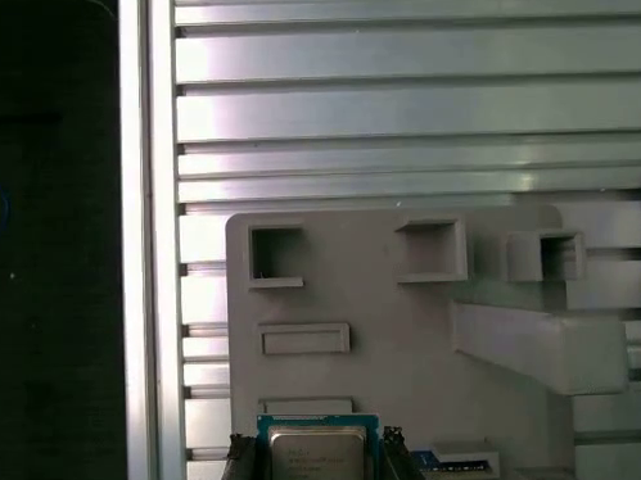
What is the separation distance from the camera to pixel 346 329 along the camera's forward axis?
1.027 feet

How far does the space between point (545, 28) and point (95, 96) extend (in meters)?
1.078

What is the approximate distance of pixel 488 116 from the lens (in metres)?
0.348

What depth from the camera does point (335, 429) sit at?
151 millimetres

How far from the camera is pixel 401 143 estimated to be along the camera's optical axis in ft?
1.128

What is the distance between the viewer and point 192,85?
1.111ft

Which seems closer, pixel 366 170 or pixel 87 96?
pixel 366 170

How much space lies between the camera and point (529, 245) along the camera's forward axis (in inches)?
11.81

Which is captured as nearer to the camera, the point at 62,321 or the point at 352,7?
the point at 352,7

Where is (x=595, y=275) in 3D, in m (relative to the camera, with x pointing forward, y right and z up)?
(0.345, 0.182, -0.024)

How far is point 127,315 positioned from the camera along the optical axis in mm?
320

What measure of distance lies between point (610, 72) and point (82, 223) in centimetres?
109.1

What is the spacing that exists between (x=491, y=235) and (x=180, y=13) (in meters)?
0.254

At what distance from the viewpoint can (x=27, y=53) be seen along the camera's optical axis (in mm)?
1170

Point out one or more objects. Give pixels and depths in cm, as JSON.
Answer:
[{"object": "grey fixture plate", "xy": [392, 367], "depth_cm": 32.4}, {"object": "cpu", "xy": [317, 476], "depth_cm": 14.8}]

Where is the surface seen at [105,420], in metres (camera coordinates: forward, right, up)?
(1.113, -0.490, -0.412)

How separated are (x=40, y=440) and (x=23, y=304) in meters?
0.314

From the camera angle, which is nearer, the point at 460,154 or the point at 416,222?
the point at 416,222
